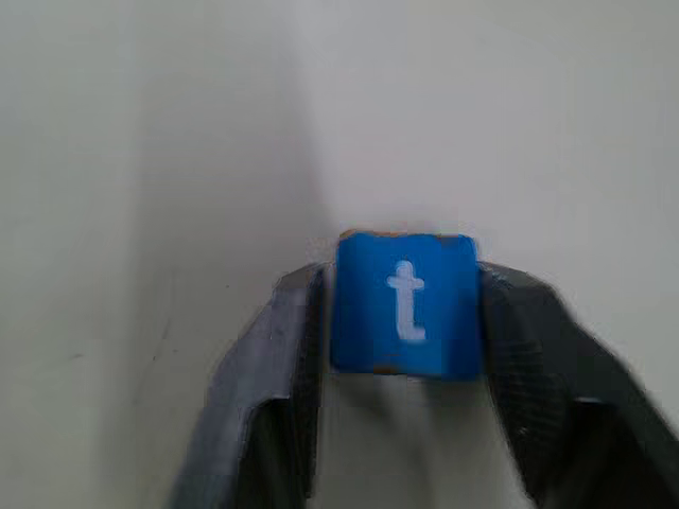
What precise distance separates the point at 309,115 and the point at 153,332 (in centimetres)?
7.3

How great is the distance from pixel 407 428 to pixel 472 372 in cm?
1.8

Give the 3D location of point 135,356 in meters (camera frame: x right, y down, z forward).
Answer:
(-0.046, 0.024, 0.096)

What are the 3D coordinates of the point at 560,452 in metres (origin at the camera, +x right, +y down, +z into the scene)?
(0.034, 0.030, 0.062)

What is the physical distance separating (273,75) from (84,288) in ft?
0.264

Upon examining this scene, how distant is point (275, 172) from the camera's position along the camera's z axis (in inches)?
4.52

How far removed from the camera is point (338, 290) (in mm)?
99

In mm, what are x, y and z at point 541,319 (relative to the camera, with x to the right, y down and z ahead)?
(36, 11, 72)

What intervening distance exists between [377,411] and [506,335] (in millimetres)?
32

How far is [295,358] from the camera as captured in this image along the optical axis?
0.067 metres

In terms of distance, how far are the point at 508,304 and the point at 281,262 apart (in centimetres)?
5.3

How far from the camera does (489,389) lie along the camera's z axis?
87 millimetres

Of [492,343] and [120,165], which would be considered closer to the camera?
[492,343]

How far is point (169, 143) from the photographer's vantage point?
0.389ft

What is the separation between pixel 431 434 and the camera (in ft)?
0.287

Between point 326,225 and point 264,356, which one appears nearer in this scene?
point 264,356

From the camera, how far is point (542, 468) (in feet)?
0.213

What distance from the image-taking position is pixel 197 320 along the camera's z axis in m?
0.099

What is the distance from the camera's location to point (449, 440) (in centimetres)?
8.7

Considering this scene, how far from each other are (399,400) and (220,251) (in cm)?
5.6
